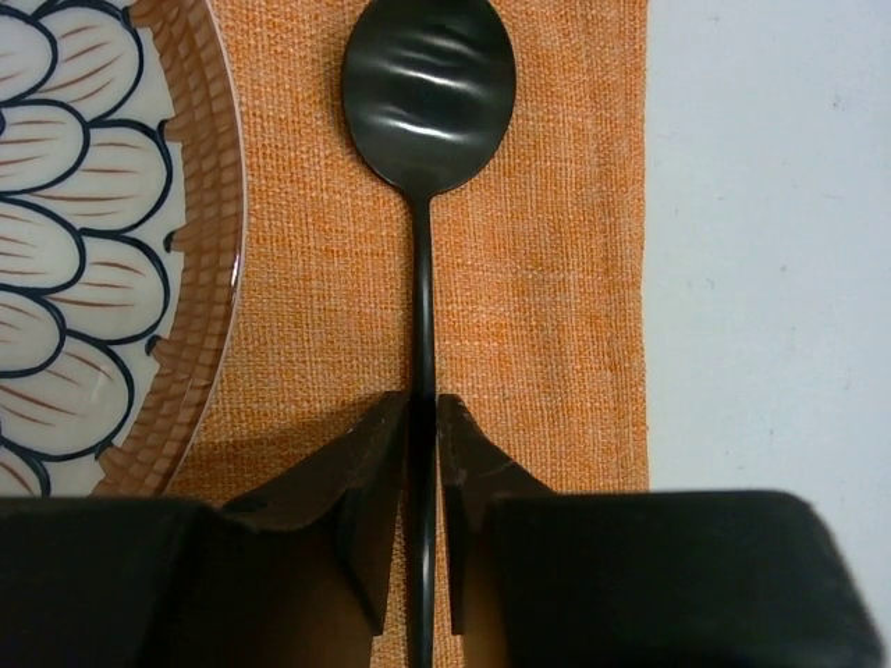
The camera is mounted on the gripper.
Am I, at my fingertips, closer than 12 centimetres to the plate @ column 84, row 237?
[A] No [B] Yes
B
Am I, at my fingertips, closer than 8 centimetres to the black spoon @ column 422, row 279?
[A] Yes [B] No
A
